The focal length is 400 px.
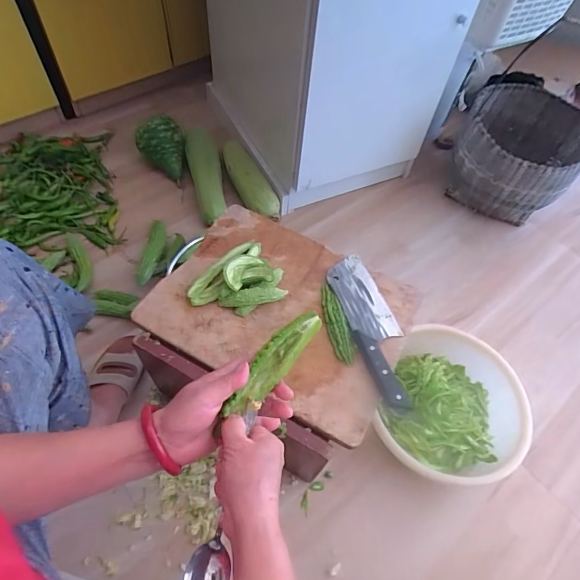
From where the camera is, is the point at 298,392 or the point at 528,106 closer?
the point at 298,392

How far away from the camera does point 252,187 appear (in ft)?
3.39

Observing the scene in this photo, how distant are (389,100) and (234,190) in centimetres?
44.3

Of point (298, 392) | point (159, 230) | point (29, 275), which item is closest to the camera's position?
point (29, 275)

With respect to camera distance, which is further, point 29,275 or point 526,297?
point 526,297

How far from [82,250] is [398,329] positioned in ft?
2.41

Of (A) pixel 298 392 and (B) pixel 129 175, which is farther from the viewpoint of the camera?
(B) pixel 129 175

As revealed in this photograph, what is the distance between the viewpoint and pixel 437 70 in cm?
91.3

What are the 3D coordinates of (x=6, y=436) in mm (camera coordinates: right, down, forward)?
(-270, 140, 384)

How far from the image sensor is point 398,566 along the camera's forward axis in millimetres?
676

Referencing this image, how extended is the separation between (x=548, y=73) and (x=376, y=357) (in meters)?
1.22

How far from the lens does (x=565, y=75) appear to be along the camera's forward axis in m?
1.27

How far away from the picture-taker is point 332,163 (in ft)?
3.15

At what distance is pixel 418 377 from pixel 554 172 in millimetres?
572

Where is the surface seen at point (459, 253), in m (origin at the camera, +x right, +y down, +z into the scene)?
(0.436, -0.094, 1.038)

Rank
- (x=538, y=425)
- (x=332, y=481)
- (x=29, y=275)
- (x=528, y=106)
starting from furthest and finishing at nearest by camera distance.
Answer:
1. (x=528, y=106)
2. (x=538, y=425)
3. (x=332, y=481)
4. (x=29, y=275)

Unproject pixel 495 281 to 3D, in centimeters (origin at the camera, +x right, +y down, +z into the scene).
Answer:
(50.9, -2.1, 100.0)

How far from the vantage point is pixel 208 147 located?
110.5 centimetres

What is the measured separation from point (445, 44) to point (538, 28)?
227 millimetres

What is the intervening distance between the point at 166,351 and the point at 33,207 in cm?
65.0

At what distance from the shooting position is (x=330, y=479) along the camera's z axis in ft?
2.43

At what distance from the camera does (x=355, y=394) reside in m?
0.58

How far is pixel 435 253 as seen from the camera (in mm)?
1031
